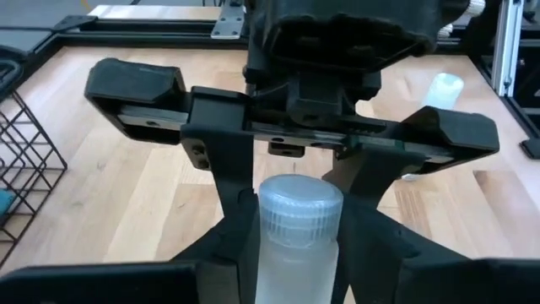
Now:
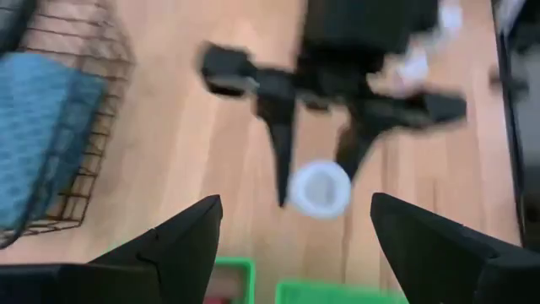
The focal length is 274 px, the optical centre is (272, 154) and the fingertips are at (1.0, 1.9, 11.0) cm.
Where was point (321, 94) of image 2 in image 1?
[290, 125]
